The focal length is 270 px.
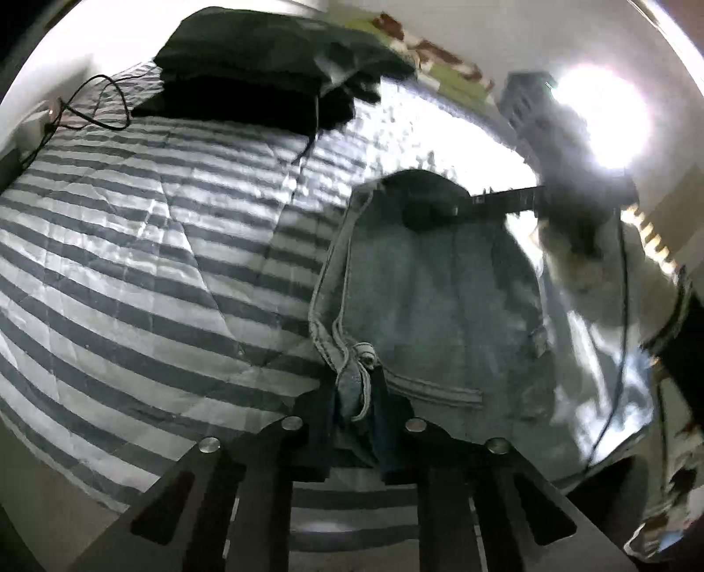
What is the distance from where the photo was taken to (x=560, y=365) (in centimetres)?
18.8

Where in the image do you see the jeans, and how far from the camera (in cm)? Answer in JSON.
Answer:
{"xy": [440, 308], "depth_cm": 17.9}

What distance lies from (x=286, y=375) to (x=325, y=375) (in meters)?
0.020

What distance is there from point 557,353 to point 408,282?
163mm

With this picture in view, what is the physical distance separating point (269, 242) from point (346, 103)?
179 millimetres

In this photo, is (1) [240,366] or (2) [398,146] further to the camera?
(2) [398,146]

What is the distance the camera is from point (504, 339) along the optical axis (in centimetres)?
17.9

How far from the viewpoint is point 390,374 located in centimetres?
14.1

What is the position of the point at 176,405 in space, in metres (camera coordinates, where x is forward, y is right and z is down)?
(0.094, -0.079, 0.048)

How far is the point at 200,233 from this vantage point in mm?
143

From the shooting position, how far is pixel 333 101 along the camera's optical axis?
0.219m

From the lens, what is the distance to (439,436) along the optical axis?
7.2 centimetres

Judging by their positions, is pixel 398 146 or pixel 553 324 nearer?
pixel 553 324

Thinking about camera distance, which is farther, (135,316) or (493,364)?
(493,364)

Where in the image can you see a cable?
(101,105)

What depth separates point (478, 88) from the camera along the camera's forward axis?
1.043 metres

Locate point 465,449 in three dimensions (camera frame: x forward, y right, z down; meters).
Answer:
(0.066, 0.032, 0.044)

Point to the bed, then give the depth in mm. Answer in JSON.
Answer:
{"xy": [131, 263], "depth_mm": 114}

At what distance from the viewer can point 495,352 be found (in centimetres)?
17.2

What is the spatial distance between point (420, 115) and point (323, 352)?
0.593m
